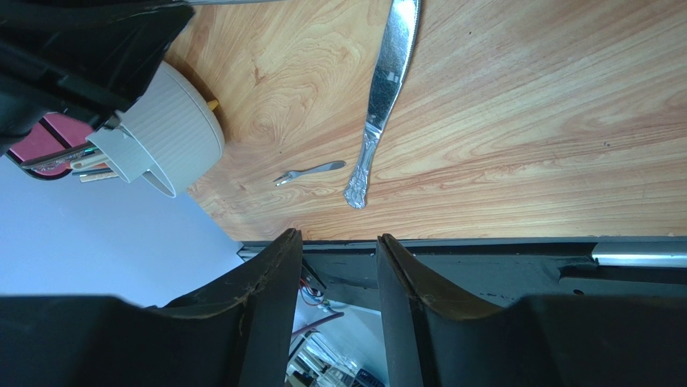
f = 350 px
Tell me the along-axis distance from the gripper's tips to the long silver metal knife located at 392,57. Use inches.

About 4.2 inches.

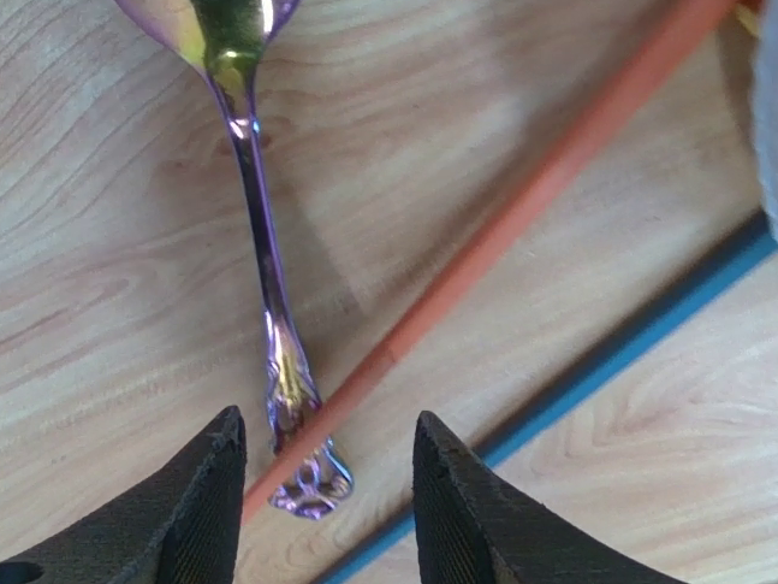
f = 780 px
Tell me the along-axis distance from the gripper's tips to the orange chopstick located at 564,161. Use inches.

About 1.4 inches.

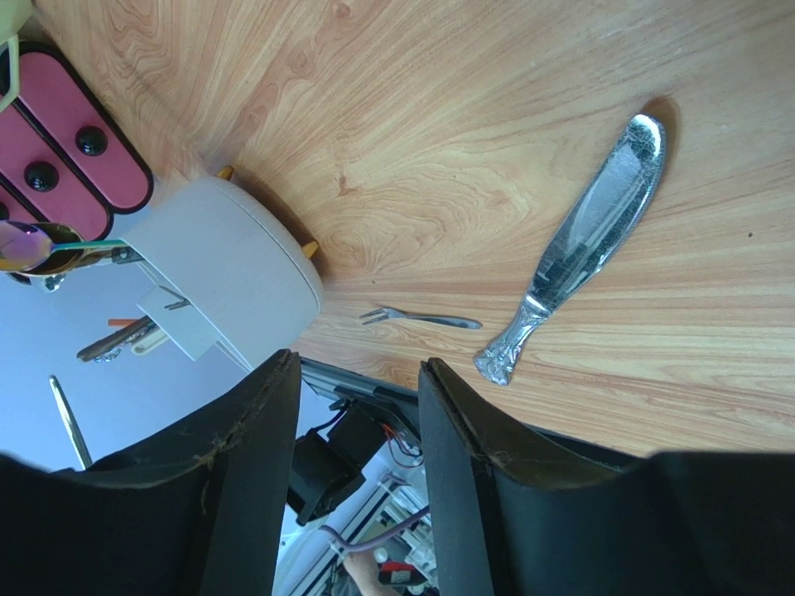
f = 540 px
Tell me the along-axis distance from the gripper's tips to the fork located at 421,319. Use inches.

About 5.4 inches.

